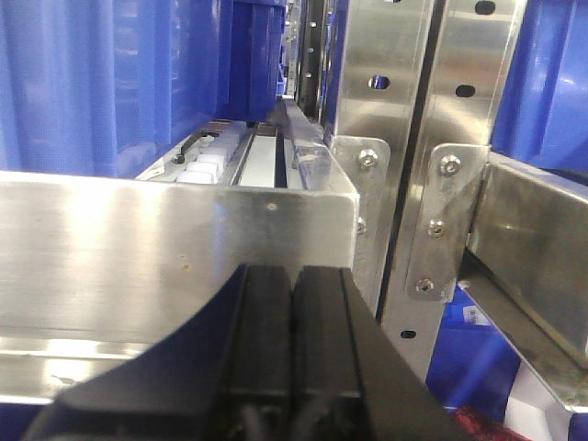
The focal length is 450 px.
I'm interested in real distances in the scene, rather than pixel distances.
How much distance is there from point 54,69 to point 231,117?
18.88 inches

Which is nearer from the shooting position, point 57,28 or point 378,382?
point 378,382

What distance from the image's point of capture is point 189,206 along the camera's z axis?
181 millimetres

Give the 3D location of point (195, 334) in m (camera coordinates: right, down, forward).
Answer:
(-0.016, 0.024, 0.080)

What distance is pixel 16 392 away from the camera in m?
0.22

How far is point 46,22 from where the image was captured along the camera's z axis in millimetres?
176

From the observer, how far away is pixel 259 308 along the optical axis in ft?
0.30

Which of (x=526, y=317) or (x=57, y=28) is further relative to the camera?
(x=526, y=317)

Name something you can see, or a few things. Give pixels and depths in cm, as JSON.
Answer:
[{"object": "steel uprights", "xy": [404, 139], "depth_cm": 29.7}]

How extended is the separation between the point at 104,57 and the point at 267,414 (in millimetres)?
187

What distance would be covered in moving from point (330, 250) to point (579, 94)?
38.1 centimetres

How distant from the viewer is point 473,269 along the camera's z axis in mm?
350

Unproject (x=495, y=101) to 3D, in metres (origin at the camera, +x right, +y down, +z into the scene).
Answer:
(0.135, -0.063, 0.291)

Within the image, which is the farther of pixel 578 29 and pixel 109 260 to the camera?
pixel 578 29

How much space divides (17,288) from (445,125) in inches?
9.96

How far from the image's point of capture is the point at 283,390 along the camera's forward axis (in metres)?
0.07

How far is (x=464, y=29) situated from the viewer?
0.893 feet

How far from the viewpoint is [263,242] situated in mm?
185
